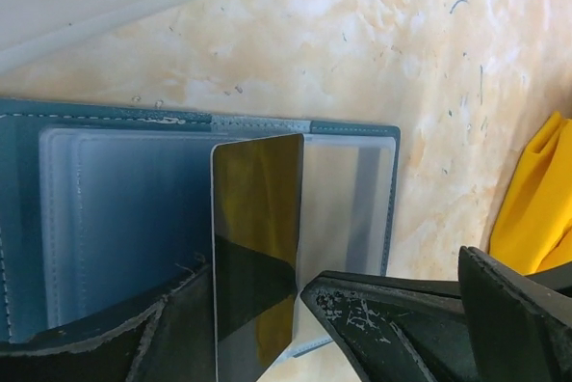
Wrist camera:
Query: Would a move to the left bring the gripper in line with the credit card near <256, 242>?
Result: yes
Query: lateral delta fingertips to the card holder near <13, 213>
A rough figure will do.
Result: 3 in left
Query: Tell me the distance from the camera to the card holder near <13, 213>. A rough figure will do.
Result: 4 in
